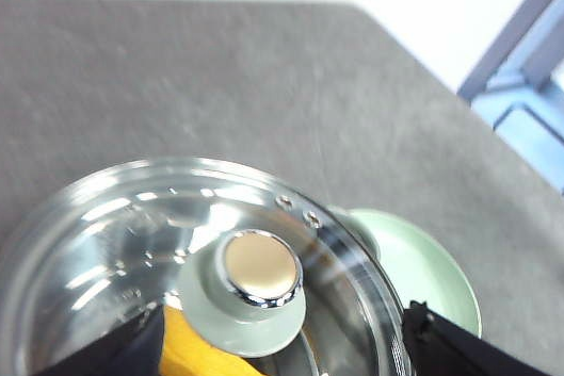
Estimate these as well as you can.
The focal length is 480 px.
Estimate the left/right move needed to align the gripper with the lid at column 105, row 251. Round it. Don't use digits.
left: twelve centimetres

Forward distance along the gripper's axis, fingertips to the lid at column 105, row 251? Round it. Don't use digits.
eighteen centimetres

